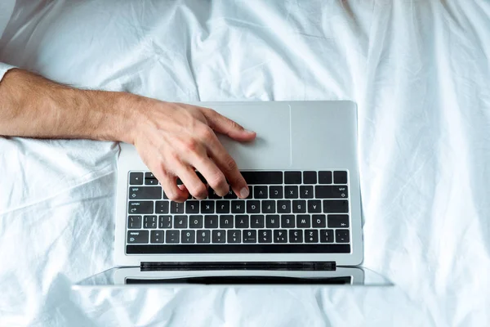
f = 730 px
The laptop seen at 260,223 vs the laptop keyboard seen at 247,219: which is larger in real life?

the laptop

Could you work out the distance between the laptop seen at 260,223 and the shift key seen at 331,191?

4 in

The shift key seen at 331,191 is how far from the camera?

35 in

